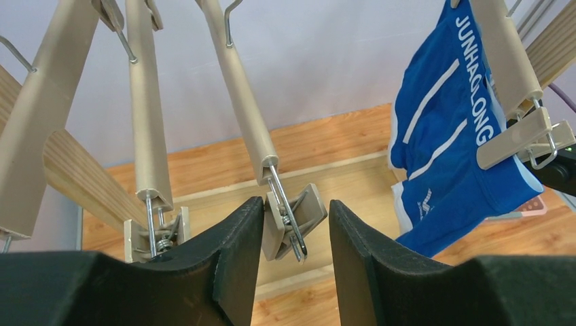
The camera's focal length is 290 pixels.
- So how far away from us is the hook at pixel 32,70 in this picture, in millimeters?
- 164 millimeters
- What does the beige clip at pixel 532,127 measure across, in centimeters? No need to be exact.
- 2 centimeters
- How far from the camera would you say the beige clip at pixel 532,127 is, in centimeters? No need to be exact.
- 23 centimeters
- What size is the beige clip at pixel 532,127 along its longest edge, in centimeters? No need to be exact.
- 7 centimeters
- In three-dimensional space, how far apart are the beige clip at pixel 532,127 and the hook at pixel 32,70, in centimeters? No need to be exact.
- 34 centimeters
